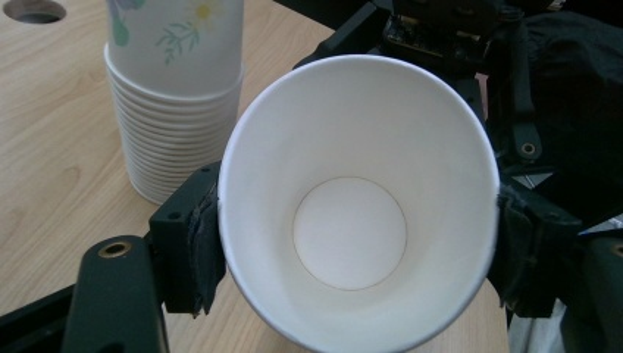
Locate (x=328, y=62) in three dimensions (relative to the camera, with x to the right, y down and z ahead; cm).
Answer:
(0.5, -3.1, 8.7)

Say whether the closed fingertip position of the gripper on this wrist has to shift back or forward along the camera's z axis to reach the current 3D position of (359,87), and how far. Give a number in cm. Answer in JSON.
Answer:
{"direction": "back", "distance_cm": 1.8}

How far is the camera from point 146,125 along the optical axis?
17.4 centimetres

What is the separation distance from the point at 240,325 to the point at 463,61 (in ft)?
0.632

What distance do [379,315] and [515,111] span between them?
10.9 centimetres

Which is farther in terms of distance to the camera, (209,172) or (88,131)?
(88,131)

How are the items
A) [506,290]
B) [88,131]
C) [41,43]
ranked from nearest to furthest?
[506,290]
[88,131]
[41,43]

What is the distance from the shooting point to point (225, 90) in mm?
174

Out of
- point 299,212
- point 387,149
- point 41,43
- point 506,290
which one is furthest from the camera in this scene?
point 41,43

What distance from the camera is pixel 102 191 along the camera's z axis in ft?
0.732

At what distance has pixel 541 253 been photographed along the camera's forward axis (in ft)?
0.227

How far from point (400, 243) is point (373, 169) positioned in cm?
3.1

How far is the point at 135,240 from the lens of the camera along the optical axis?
70mm

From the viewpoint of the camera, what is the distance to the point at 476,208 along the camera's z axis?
0.283 feet

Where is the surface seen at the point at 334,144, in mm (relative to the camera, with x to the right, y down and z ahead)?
(8, -11, 116)

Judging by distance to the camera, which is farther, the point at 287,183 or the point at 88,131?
the point at 88,131

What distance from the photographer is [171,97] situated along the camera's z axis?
16.0cm

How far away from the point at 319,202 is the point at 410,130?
0.054 meters

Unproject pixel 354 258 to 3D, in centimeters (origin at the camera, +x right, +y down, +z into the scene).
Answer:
(1.7, 3.3, 12.8)

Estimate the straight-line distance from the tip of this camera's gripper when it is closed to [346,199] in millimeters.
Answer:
27

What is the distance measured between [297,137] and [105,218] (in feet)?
0.583

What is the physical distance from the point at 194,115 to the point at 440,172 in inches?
5.11

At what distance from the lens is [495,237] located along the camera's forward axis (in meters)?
0.080

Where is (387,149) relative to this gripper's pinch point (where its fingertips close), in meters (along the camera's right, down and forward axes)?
(0.017, -0.012, 0.002)

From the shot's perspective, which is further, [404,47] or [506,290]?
[404,47]

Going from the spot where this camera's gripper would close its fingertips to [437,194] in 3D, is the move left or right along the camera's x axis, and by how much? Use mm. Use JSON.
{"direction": "right", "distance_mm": 30}

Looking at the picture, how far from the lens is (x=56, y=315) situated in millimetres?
62
